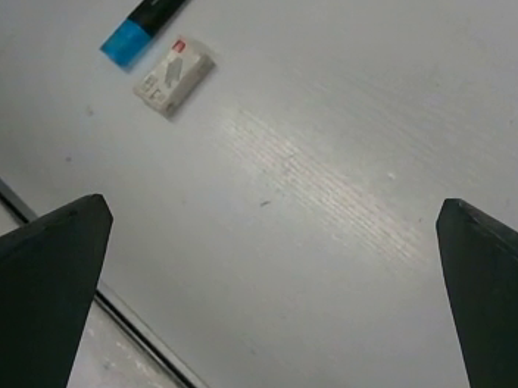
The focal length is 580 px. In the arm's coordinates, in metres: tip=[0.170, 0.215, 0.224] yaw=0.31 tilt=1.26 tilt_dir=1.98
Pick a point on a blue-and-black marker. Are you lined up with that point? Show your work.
Blue-and-black marker: at (130, 38)
Spot straight below the gripper: (388, 296)
Offset right in the picture ≈ -0.183 m
Offset up in the picture ≈ 0.191 m
Picture right, in the arm's axes = (cos(yaw), sin(yaw)) = (cos(0.31), sin(0.31)) = (0.952, 0.305)
Picture up, in the arm's axes = (-sin(yaw), cos(yaw)) = (-0.305, 0.952)
Move = offset right · picture right + offset up · picture up = -0.183 · (0.952, 0.305) + 0.191 · (-0.305, 0.952) = (-0.232, 0.126) m
Target = tip + move = (0.170, 0.215) + (-0.232, 0.126) = (-0.062, 0.341) m
Distance to move = √((-0.232)² + 0.126²) = 0.264 m
Lined up (within 0.02 m)? 0.264 ≥ 0.02, so no
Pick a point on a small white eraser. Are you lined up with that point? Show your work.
Small white eraser: at (186, 63)
Spot straight below the gripper: (388, 296)
Offset right in the picture ≈ -0.133 m
Offset up in the picture ≈ 0.161 m
Picture right, in the arm's axes = (cos(yaw), sin(yaw)) = (cos(0.31), sin(0.31)) = (0.952, 0.305)
Picture up, in the arm's axes = (-sin(yaw), cos(yaw)) = (-0.305, 0.952)
Move = offset right · picture right + offset up · picture up = -0.133 · (0.952, 0.305) + 0.161 · (-0.305, 0.952) = (-0.176, 0.113) m
Target = tip + move = (0.170, 0.215) + (-0.176, 0.113) = (-0.006, 0.328) m
Distance to move = √((-0.176)² + 0.113²) = 0.209 m
Lined up (within 0.02 m)? 0.209 ≥ 0.02, so no
